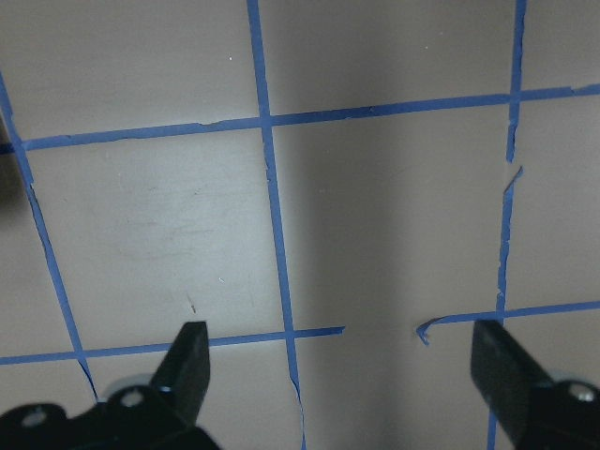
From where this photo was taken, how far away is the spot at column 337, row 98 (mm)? 410
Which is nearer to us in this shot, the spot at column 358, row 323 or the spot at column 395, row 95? spot at column 395, row 95
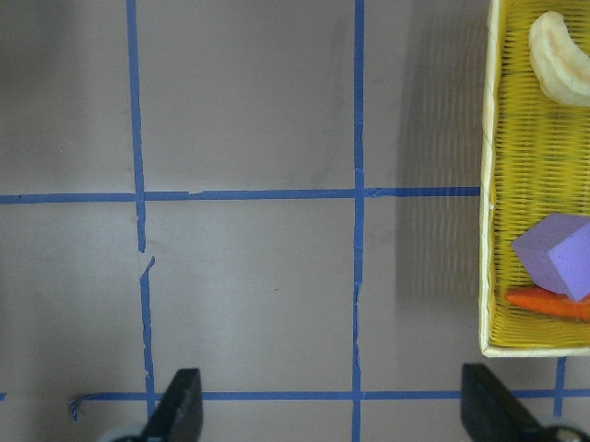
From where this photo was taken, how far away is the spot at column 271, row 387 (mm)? 504
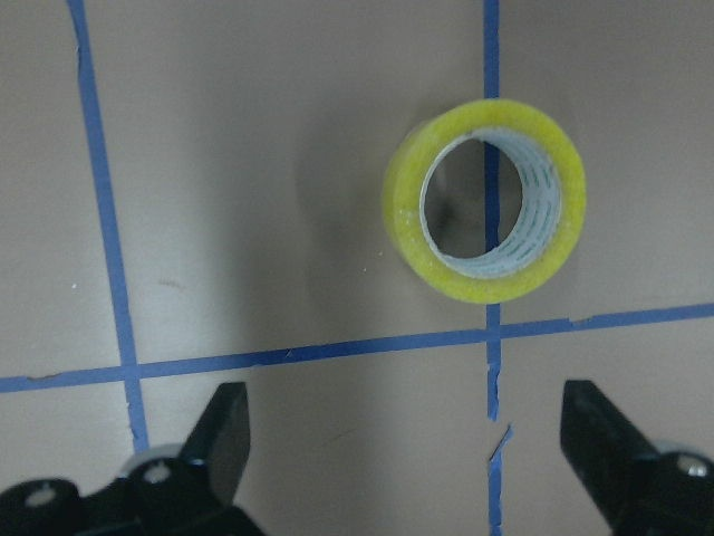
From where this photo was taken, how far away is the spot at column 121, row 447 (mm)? 341
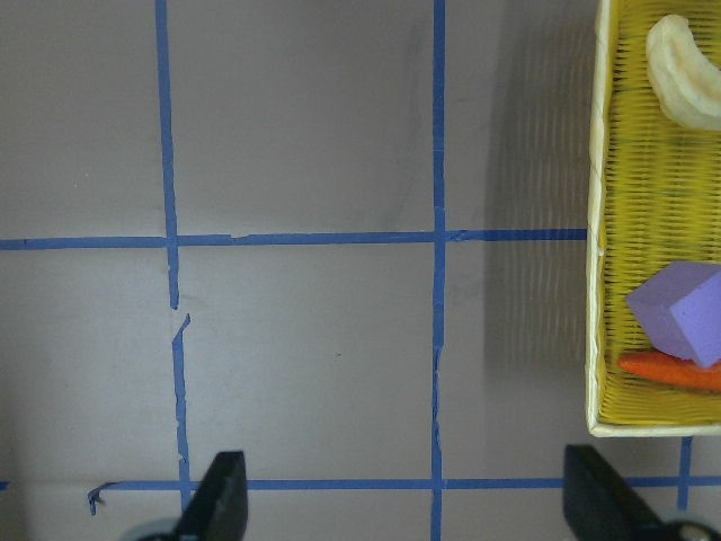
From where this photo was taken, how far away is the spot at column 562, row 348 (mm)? 484
